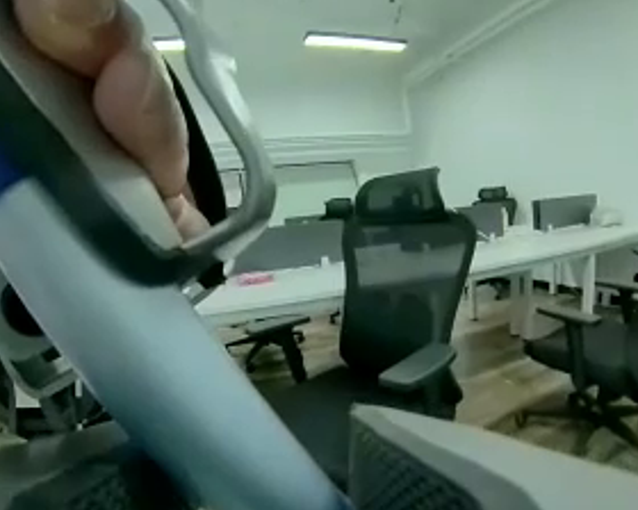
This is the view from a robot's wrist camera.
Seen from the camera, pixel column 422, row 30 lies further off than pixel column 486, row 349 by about 1.6 meters.
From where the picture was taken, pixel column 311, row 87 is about 4.9 meters away.
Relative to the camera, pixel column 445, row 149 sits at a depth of 4.7 meters.
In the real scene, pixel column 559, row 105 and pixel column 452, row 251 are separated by 3.1 meters, point to point.
